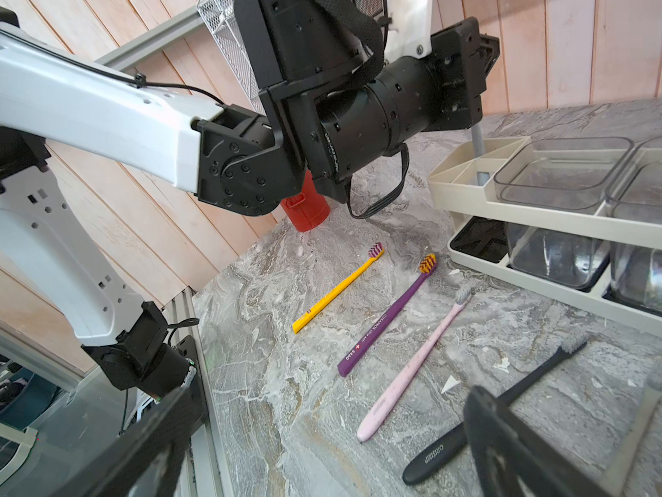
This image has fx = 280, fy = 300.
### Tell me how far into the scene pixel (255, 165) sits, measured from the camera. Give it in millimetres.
It's roughly 202 millimetres from the lens.

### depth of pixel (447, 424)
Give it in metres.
I'd say 0.245 metres.

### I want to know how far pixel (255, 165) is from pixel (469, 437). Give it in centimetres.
Close to 18.6 centimetres.

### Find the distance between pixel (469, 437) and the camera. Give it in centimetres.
9.5 centimetres or so.

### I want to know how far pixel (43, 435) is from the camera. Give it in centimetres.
Approximately 55.6 centimetres.

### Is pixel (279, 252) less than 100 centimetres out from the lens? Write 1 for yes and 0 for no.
1

